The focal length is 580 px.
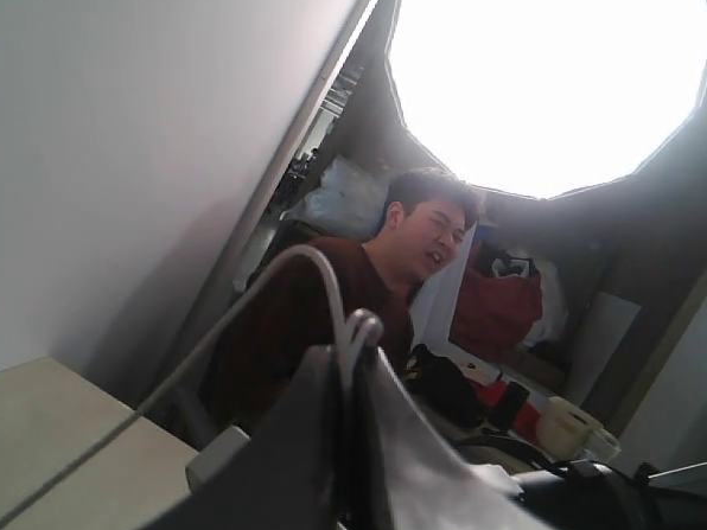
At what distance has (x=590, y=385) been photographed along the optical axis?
365.5 centimetres

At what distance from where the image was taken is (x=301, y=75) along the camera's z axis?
1192 millimetres

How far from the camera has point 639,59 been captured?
4.961 feet

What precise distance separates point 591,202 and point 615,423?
4.353ft

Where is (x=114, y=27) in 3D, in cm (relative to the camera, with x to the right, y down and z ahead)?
(-26.8, -26.6, 64.2)

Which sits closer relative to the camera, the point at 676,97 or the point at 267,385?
the point at 267,385

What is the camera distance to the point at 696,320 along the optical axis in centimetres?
347.6

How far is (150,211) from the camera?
3.084ft

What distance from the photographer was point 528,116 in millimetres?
1770

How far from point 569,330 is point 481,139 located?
7.015 feet

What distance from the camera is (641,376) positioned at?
3.541m

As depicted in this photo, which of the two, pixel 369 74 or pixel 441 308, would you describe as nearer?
pixel 441 308

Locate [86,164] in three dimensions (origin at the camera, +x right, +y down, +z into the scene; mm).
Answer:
(-337, -127, 729)

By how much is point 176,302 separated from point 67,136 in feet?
2.060

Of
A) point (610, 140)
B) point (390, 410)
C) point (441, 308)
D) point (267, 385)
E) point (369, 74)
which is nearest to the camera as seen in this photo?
point (390, 410)

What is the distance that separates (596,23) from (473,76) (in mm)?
363

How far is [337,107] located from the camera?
3.722m

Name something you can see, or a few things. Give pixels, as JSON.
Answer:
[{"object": "cable", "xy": [311, 254]}]
